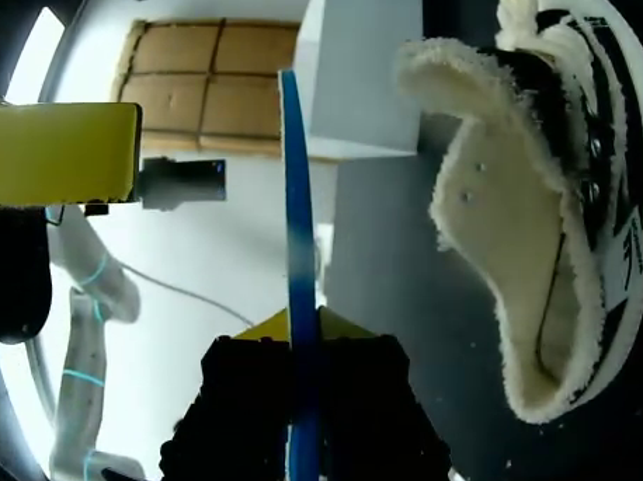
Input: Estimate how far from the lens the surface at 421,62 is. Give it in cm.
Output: 8.5 centimetres.
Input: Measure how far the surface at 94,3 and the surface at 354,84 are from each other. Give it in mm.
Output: 2444 millimetres.
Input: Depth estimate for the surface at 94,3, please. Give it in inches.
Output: 45.7 inches.
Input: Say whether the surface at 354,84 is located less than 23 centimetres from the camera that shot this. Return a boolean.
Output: False
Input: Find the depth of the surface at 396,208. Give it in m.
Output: 0.410 metres.
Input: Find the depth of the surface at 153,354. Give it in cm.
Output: 144.9 centimetres.
